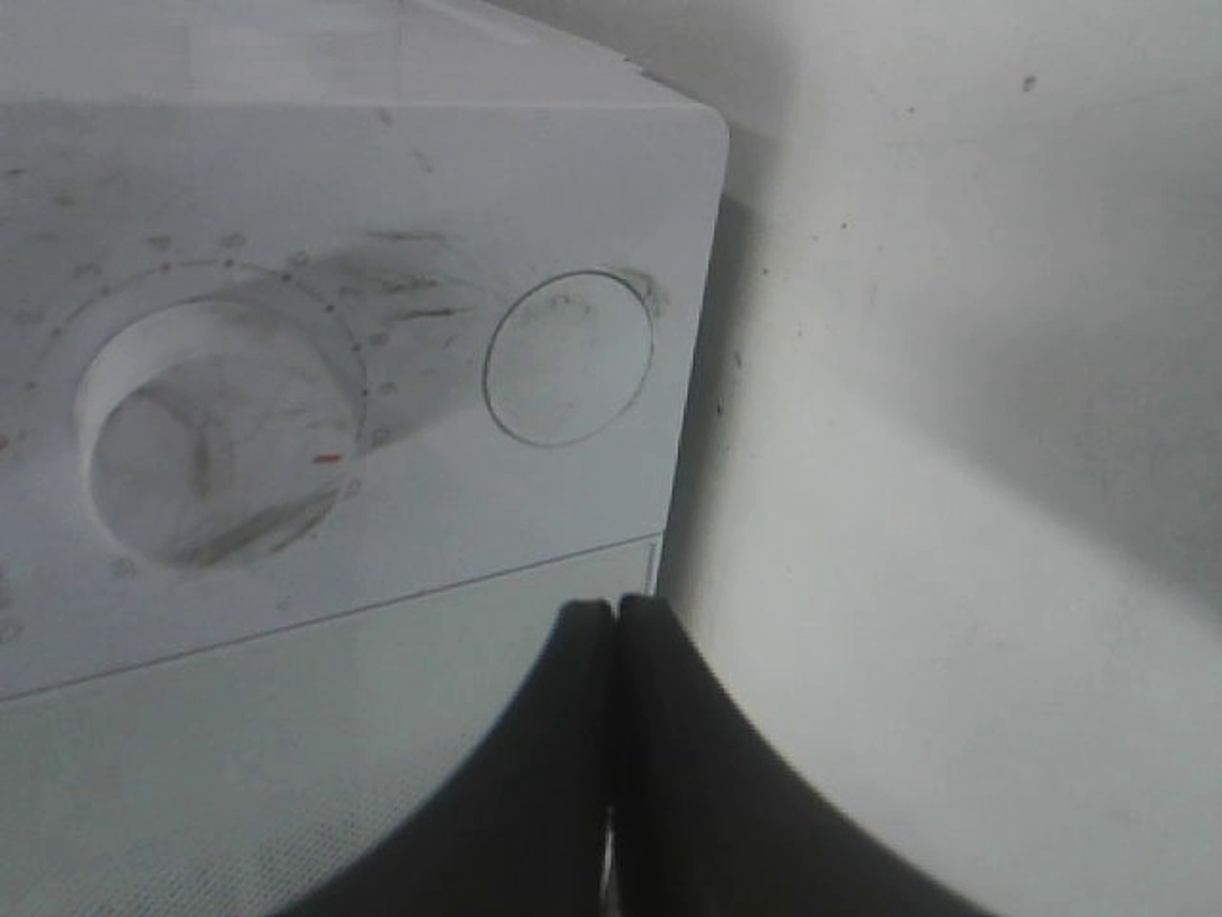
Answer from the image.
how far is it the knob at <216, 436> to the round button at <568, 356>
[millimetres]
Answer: Straight line: 66 mm.
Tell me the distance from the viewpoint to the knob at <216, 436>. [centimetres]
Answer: Looks like 13.5 cm.
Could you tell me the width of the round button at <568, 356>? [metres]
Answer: Maybe 0.035 m.
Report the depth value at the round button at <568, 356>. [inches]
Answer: Around 7.0 in.
